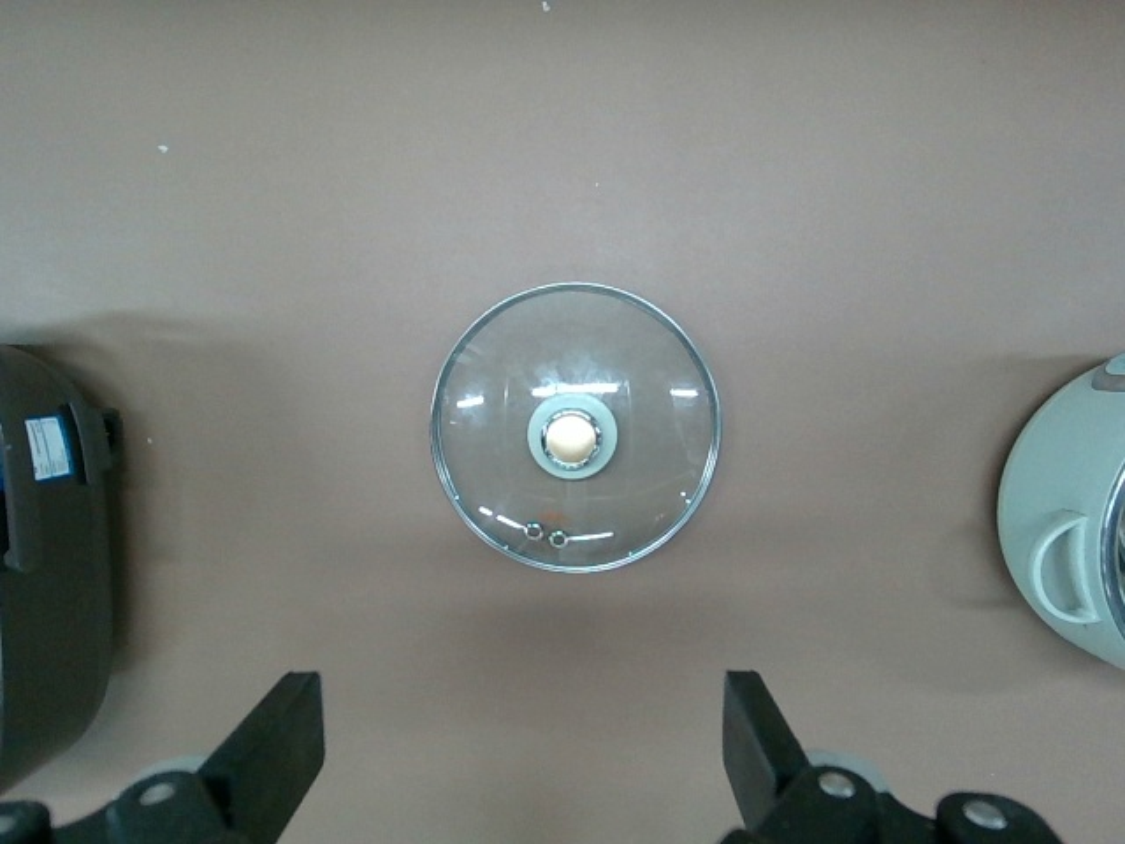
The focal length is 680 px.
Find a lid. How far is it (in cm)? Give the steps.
Pixel: (573, 428)
Edges: (431, 427), (719, 427)
Size in the image = 719 - 431 = 288 px
Actual size ~ 24.2 cm
Distance = focal length * actual size / size in the image = 680 * 24.2 / 288 = 57.1 cm
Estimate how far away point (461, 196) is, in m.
0.559
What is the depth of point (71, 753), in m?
0.620
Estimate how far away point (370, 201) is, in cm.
56.2
